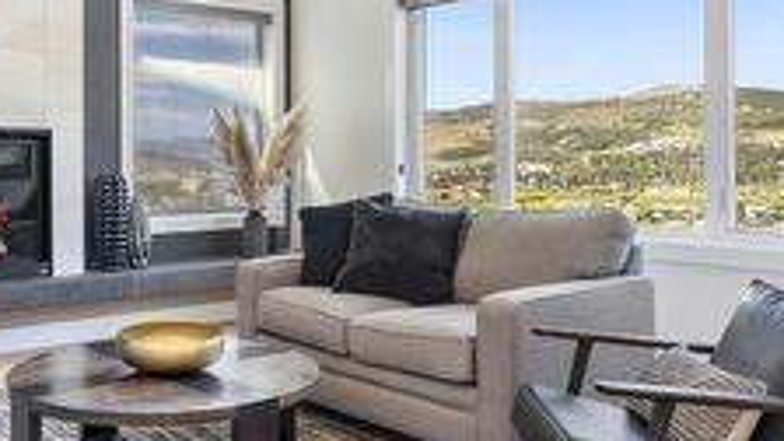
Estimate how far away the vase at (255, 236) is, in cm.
534.0
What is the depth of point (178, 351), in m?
2.52
